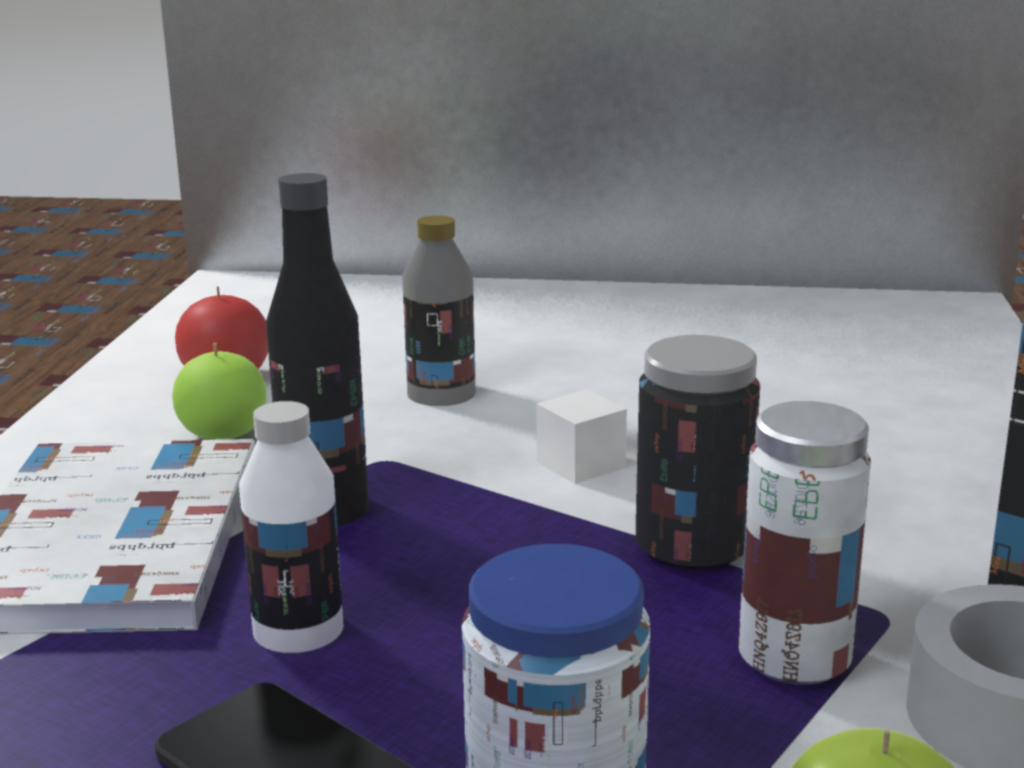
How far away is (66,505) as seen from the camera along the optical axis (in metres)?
0.90

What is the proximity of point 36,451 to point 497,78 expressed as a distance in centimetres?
61.1

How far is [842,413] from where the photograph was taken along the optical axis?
71.1 cm

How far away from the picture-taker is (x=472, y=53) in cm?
135.0

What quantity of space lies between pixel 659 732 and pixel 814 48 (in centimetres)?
81.8

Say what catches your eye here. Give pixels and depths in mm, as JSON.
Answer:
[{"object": "bottle", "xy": [319, 341], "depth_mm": 861}, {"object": "jar", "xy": [804, 541], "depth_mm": 695}]

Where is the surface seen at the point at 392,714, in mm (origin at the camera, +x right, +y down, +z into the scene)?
(-63, 173, 713)

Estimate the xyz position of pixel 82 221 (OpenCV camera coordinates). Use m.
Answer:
(-1.627, -0.616, 5.142)

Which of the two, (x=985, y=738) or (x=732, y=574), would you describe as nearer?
(x=985, y=738)

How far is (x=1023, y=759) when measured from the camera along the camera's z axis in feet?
2.13

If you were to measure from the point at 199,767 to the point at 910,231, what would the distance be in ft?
3.12

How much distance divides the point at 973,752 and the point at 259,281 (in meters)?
0.96

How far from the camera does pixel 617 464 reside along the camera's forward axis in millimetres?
987

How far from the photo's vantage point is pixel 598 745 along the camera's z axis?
59.2cm

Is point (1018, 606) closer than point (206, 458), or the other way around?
point (1018, 606)

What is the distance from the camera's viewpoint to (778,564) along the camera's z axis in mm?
706

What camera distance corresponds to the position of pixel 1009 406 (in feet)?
3.58

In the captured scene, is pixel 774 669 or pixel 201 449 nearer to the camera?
pixel 774 669
